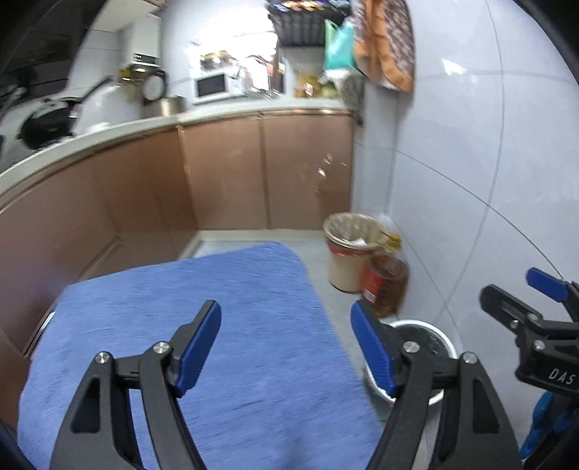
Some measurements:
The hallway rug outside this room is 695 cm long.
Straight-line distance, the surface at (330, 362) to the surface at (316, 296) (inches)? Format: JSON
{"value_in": 4.6}

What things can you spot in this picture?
I can see a blue surface, brown cabinets with a cluttered counter, a beige bucket, a reddish-brown container, a round white bin, hanging bags and black robot parts with blue tips.

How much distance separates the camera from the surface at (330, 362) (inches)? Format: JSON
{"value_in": 9.5}

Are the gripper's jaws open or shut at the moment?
The gripper is open, with a wide gap between its two blue-tipped fingers.

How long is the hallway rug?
695 cm

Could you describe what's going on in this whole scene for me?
A black gripper with blue tips reaches over a plain blue surface in what looks like a kitchen. Brown cabinets with a pale, cluttered counter run along the left and back, and a few containers stand on the floor beside a glossy pale wall. Another black and blue robot part is visible at the right edge.

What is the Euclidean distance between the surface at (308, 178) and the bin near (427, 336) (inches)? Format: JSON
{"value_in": 35.3}

